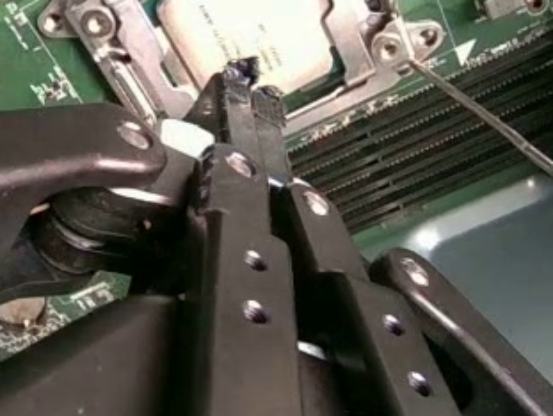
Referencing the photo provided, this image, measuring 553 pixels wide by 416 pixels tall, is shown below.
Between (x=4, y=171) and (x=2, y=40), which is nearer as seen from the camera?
(x=4, y=171)

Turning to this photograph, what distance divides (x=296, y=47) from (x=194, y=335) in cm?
13.4

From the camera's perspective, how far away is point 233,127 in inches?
5.74

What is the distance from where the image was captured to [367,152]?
9.04 inches

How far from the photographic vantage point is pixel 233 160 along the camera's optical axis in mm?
128

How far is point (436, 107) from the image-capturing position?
22.4 cm

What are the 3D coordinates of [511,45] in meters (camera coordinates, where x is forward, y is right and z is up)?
(0.217, 0.070, 0.049)

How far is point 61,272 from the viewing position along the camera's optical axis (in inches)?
4.40

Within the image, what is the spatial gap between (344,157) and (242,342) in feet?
0.51

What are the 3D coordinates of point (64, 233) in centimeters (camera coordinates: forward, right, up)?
(10.9, -3.4, -0.4)

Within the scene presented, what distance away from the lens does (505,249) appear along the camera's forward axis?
235mm

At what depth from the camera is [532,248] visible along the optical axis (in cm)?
23.2

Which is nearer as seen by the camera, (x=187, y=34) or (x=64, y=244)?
(x=64, y=244)

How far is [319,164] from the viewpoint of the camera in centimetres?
23.0

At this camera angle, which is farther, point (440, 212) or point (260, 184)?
point (440, 212)

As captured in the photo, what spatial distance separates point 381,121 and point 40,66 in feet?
0.35

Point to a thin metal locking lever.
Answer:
[507,134]
